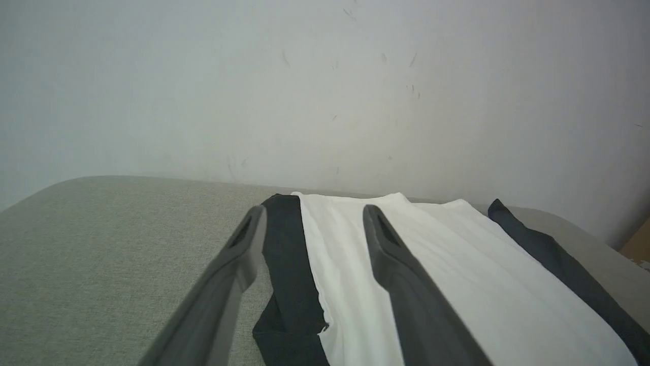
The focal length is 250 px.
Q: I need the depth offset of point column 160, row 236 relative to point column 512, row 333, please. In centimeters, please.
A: 6.4 centimeters.
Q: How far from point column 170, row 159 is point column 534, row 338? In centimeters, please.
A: 68.9 centimeters.
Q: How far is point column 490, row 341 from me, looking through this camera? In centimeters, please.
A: 23.6 centimeters.
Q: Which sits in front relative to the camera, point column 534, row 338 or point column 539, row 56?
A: Point column 534, row 338.
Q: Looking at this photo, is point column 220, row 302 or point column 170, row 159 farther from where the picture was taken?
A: Point column 170, row 159.
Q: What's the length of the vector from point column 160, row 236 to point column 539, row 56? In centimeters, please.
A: 79.4 centimeters.
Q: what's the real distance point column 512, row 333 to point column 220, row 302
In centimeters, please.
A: 31.2 centimeters.
